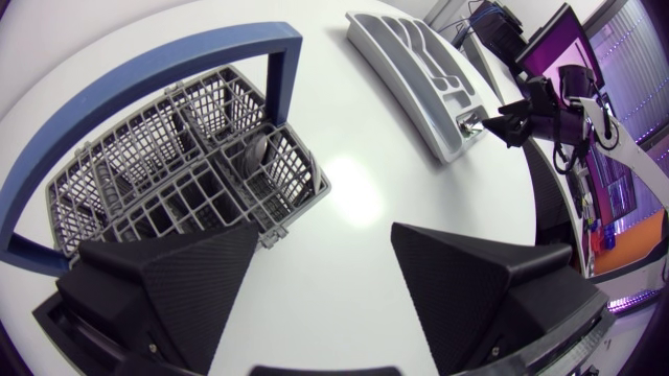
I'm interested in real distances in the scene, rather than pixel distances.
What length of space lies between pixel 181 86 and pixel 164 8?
1.346 feet

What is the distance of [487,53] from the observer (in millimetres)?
850

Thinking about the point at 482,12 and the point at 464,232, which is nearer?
the point at 464,232

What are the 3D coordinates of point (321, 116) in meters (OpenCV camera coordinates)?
(-0.005, -0.081, 0.351)

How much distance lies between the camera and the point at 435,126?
0.431 metres

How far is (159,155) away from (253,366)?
0.244 metres

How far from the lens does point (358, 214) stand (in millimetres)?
309

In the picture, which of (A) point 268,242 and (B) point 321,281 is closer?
(A) point 268,242

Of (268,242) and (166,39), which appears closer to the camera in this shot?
(268,242)

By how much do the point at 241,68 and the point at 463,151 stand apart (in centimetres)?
42.5

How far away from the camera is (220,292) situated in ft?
0.256

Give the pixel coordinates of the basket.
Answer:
(304,198)

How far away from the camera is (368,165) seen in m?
0.344

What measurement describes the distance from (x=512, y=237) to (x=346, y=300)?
0.446 meters

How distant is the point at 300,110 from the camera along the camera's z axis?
0.343 metres

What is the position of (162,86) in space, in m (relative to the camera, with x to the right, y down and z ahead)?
(-0.060, -0.031, 0.069)

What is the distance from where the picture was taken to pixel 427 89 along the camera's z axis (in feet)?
1.393

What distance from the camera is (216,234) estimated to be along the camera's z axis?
80 mm
